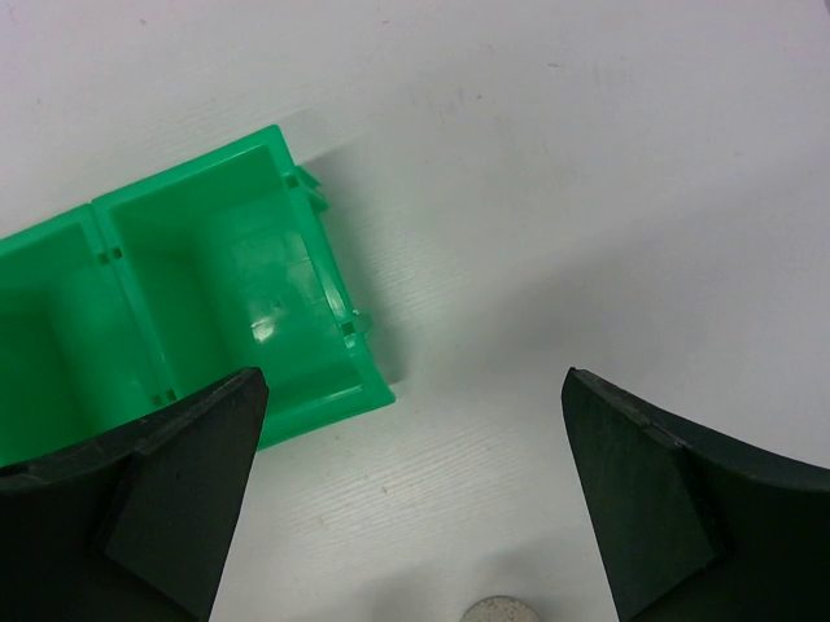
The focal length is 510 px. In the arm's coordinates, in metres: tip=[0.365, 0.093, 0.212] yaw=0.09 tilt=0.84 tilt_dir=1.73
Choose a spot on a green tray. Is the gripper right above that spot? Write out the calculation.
Green tray: pixel (195, 275)
Spot straight below the gripper: (436, 332)
Offset right in the image ≈ -0.173 m
Offset up in the image ≈ 0.042 m
Image right, in the arm's axes = (cos(yaw), sin(yaw)) = (cos(0.09), sin(0.09)) = (0.996, 0.090)
Image up, in the arm's axes = (-sin(yaw), cos(yaw)) = (-0.090, 0.996)
Move = offset right · image right + offset up · image up = -0.173 · (0.996, 0.090) + 0.042 · (-0.090, 0.996) = (-0.176, 0.026) m
Target = tip + move = (0.365, 0.093) + (-0.176, 0.026) = (0.189, 0.119) m
Distance to move = √((-0.176)² + 0.026²) = 0.178 m
Lined up (within 0.02 m)? 0.178 ≥ 0.02, so no
